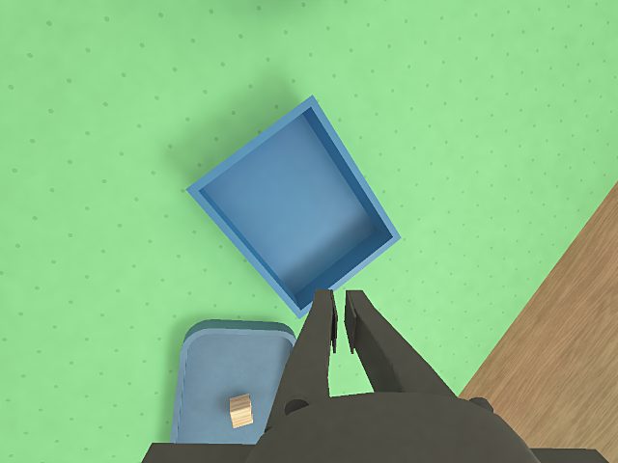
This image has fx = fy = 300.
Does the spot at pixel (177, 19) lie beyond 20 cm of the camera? yep
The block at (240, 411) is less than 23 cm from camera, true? nope
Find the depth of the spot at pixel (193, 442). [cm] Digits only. 36
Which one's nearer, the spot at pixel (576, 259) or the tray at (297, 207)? tray at (297, 207)
